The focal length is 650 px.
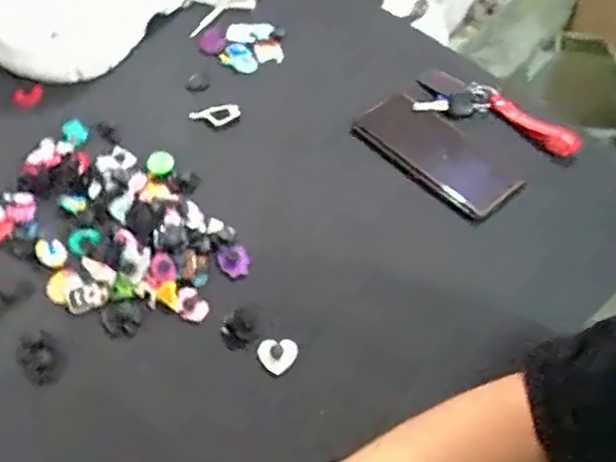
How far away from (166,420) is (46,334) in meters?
0.112

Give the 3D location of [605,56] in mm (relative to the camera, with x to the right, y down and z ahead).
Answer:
(463, -272, 1019)

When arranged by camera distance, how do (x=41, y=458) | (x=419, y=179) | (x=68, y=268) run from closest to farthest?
(x=41, y=458) → (x=68, y=268) → (x=419, y=179)

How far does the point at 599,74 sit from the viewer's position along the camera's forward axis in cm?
105.4

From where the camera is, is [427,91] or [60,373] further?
[427,91]

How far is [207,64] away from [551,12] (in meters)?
0.586

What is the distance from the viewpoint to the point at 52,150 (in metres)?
0.604

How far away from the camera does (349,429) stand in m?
0.497

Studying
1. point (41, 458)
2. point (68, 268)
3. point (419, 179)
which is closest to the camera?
point (41, 458)

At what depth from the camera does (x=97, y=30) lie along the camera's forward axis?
66.9 cm

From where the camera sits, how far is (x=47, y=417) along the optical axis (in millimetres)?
479

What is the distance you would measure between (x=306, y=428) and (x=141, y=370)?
134 millimetres

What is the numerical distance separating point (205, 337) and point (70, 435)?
0.121 meters

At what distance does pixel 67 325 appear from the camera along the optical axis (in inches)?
19.83

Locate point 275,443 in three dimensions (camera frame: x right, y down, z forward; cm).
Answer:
(-2.5, 16.3, 49.8)

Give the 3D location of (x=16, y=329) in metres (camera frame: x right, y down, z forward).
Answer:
(-0.224, 0.075, 0.499)

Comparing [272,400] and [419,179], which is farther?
[419,179]

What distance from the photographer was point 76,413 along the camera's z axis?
1.589ft

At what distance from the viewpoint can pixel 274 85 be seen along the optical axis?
2.316 feet

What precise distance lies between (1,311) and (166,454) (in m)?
0.170

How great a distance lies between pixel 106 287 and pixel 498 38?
756 millimetres

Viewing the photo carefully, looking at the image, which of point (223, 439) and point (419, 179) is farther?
point (419, 179)

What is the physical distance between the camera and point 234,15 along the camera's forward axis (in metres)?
0.755
